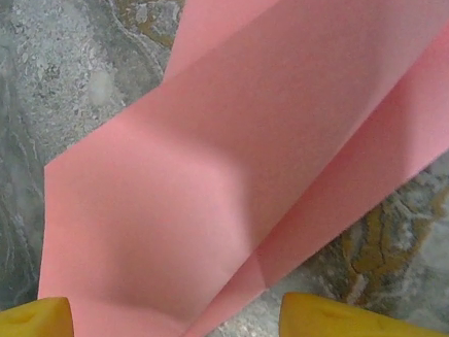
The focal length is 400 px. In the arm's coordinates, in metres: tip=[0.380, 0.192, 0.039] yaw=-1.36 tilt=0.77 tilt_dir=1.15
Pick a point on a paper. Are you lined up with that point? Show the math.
Paper: at (279, 126)
Going straight down, the gripper lands at: (216, 294)
Gap right in the picture ≈ 0.018 m
Gap up in the picture ≈ 0.043 m
Picture right, in the arm's axes = (cos(yaw), sin(yaw)) = (cos(-1.36), sin(-1.36)) = (0.209, -0.978)
Picture up, in the arm's axes = (-sin(yaw), cos(yaw)) = (0.978, 0.209)
Move = gap right × picture right + gap up × picture up = 0.018 × (0.209, -0.978) + 0.043 × (0.978, 0.209) = (0.046, -0.009) m
Goal = tip + move = (0.380, 0.192) + (0.046, -0.009) = (0.426, 0.183) m
Length of the move = √(0.046² + (-0.009)²) = 0.047 m
Lined up (within 0.02 m)? 0.047 ≥ 0.02, so no
